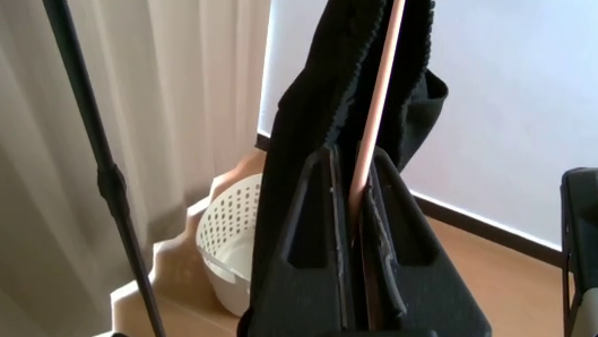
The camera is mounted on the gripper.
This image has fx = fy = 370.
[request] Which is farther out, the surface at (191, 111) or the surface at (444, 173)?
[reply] The surface at (444, 173).
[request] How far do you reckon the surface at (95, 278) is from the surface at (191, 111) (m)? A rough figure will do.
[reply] 0.54 m.
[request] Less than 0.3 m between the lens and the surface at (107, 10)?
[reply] No.
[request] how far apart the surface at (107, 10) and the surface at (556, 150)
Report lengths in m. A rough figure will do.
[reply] 1.31 m.
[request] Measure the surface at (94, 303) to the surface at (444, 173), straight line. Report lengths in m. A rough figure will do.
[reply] 1.26 m.
